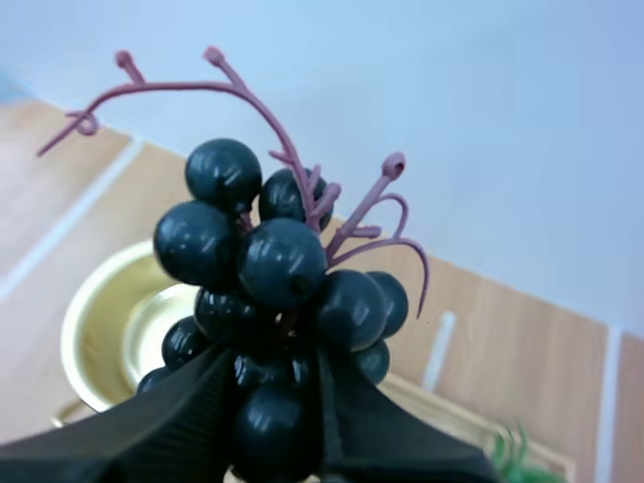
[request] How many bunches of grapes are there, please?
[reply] There is one bunch of grapes.
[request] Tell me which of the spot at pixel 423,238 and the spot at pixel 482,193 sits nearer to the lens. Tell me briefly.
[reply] The spot at pixel 482,193.
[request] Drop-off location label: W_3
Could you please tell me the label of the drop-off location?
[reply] W_3
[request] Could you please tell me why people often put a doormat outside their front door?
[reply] People use a doormat so that they can wipe dirt and water off their shoes before going inside.
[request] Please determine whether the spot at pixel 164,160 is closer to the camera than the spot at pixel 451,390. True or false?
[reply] False
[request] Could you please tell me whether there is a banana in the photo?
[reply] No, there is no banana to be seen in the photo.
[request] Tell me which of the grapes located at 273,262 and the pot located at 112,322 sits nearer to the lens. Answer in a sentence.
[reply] The closer one is the grapes.
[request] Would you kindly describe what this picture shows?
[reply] A bunch of dark artificial grapes with a purplish stem is held up by a dark gripper, with a gold-coloured pot and a wood-look surface with pale stripes behind it.
